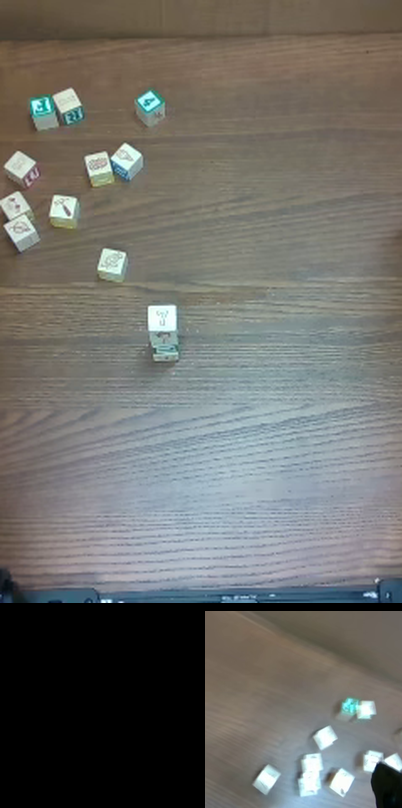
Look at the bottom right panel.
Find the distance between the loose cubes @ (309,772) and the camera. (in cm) About 32.6cm.
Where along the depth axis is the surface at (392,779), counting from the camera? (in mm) It's 83mm away.
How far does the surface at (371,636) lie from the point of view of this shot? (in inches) Estimated at 16.1in.
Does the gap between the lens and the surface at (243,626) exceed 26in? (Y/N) N
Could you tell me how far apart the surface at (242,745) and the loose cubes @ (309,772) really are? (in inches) The distance is about 5.6in.
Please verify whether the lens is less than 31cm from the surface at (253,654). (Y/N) N
